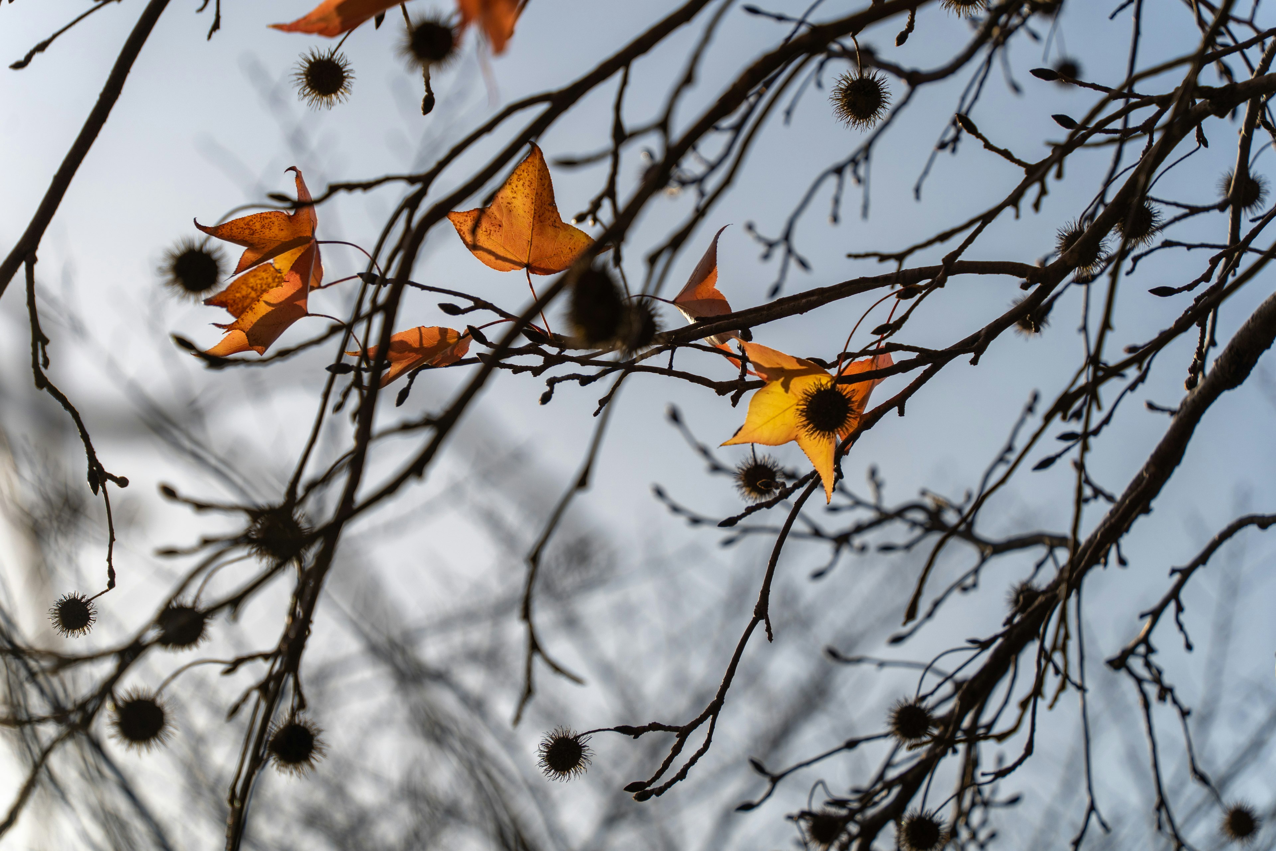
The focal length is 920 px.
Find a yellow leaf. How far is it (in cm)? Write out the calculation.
Position in the image: (805, 406)
Endpoints: (749, 403), (864, 409)
Apparent size = sqrt((864 - 749)^2 + (409 - 403)^2) = 115 px
Physical size: about 6.4 cm
Depth = focal length * physical size / apparent size = 920 * 6.4 / 115 = 51.2 cm
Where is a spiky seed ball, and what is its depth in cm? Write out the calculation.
Position in the image: (596, 306)
Endpoints: (596, 267), (596, 345)
Apparent size = 345 - 267 = 78 px
Physical size: about 2.7 cm
Depth = focal length * physical size / apparent size = 920 * 2.7 / 78 = 31.8 cm
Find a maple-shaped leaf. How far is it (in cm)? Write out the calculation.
Position in the image: (268, 275)
Endpoints: (241, 351), (300, 171)
Apparent size = sqrt((300 - 241)^2 + (351 - 171)^2) = 189 px
Physical size: about 10.4 cm
Depth = focal length * physical size / apparent size = 920 * 10.4 / 189 = 50.6 cm
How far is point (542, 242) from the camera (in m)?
0.501
